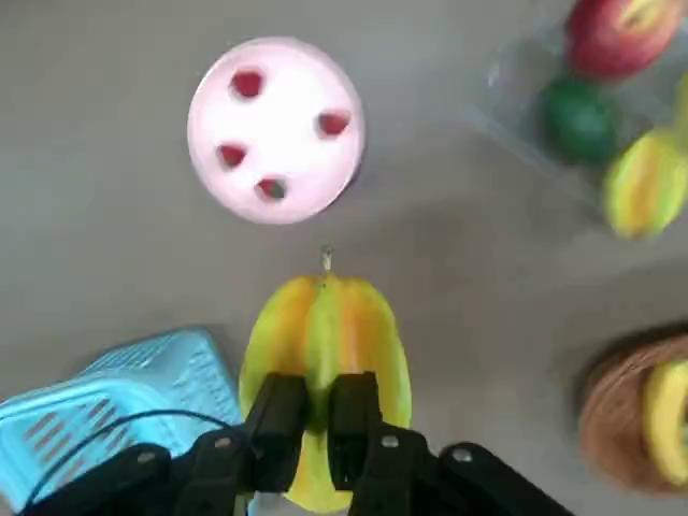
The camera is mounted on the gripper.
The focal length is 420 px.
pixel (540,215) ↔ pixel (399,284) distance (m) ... 0.194
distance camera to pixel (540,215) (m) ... 0.509
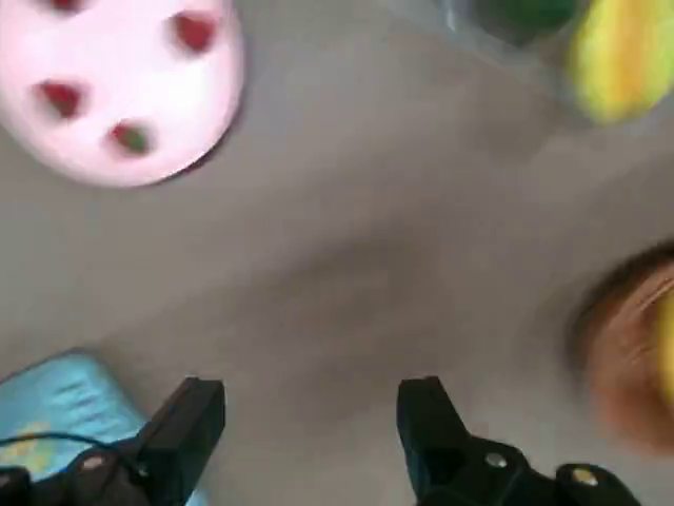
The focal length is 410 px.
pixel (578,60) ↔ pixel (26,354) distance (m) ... 0.581
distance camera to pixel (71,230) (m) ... 0.386
